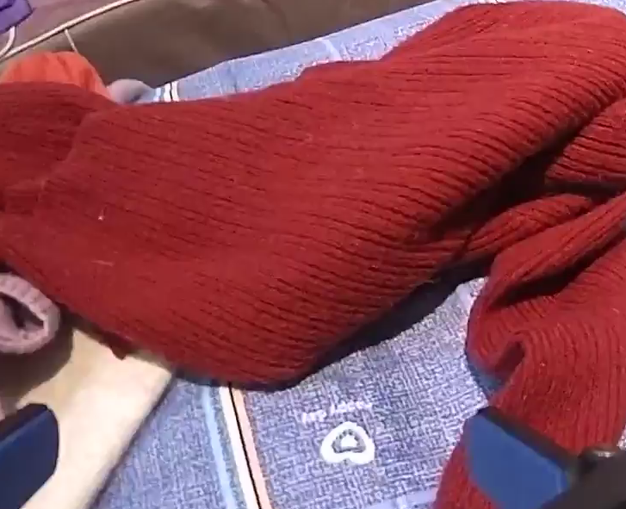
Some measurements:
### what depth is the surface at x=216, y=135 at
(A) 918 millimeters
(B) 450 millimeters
B

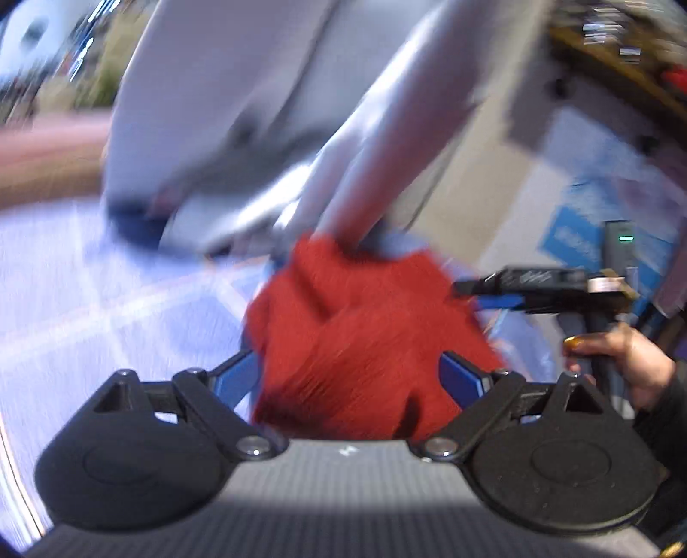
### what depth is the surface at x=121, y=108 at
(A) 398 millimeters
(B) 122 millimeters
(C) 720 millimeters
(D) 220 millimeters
D

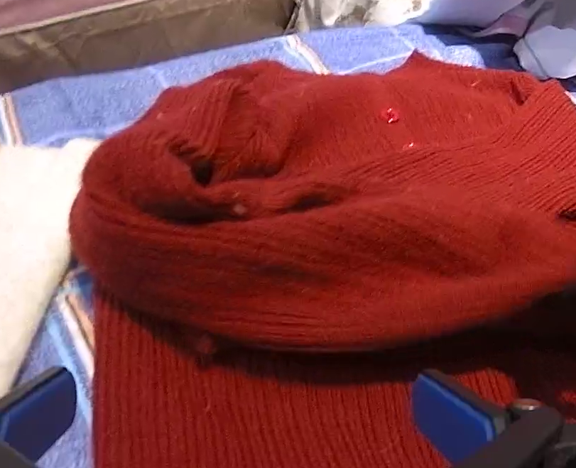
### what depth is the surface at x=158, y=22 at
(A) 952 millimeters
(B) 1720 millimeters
A

